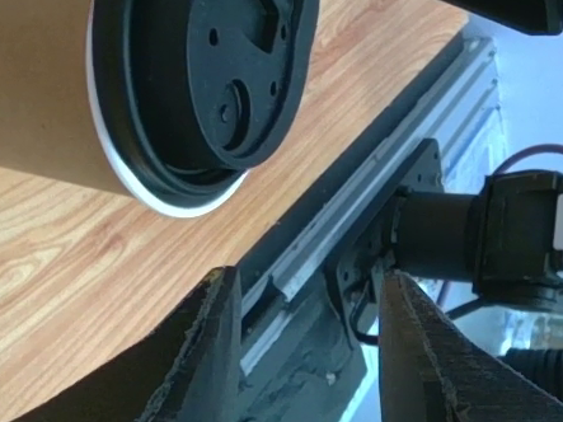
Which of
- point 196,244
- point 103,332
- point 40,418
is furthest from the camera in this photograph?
point 196,244

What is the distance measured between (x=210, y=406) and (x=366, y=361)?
0.491 metres

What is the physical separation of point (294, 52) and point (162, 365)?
0.529ft

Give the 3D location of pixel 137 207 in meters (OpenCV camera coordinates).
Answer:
(-0.063, -0.002, 0.366)

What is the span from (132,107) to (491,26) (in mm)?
688

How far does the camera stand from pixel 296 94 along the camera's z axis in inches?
9.85

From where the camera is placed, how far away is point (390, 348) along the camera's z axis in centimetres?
11.1

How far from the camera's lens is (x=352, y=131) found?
55.4cm

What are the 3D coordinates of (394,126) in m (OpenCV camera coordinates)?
(0.086, -0.064, 0.621)

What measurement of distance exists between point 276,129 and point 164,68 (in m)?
0.050

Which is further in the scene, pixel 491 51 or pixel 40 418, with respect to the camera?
pixel 491 51

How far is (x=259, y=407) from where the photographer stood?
460mm

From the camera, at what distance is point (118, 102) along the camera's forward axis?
19.9cm

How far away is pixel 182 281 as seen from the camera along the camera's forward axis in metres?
0.398

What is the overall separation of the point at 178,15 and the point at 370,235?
38.4 centimetres

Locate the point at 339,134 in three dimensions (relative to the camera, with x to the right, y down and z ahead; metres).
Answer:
(0.038, -0.051, 0.538)

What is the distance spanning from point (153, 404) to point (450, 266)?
0.494 m

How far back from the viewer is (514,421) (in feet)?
0.264

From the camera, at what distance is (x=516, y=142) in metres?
0.879

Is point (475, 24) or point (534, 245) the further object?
point (475, 24)

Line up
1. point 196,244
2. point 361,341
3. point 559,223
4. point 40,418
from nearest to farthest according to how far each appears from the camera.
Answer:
point 40,418 < point 196,244 < point 559,223 < point 361,341

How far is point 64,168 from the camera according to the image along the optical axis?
9.05 inches
